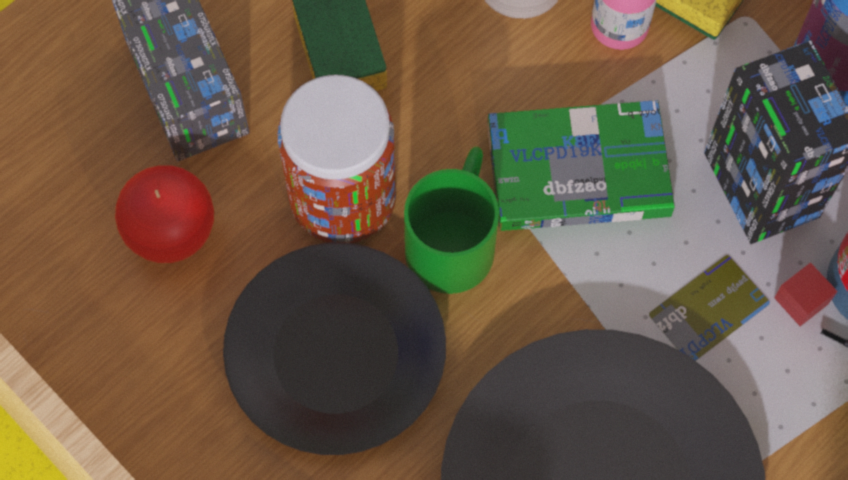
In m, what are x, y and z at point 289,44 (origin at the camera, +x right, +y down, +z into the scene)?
(-0.116, -0.169, 1.465)

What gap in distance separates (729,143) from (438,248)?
249mm

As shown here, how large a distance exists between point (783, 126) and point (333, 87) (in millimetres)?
338

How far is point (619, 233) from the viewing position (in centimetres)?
139.9

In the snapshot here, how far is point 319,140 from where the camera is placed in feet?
4.179

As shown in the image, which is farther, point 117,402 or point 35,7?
point 35,7

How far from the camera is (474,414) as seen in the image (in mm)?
1322

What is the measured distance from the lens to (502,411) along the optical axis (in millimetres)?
1330

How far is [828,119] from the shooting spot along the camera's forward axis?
1265mm

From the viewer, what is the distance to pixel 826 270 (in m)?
1.388

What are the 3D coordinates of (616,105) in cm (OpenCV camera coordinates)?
(16.1, -11.2, 141.7)

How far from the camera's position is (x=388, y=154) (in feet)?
4.236

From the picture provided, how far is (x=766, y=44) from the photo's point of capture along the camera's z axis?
146.4 cm

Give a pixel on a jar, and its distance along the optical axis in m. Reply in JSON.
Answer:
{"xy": [338, 159], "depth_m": 1.268}

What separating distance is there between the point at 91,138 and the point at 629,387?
495 mm

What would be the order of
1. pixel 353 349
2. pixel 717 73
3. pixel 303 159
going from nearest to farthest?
1. pixel 303 159
2. pixel 353 349
3. pixel 717 73

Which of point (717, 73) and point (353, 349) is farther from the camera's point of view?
point (717, 73)

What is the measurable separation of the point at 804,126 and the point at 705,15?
21.4 centimetres
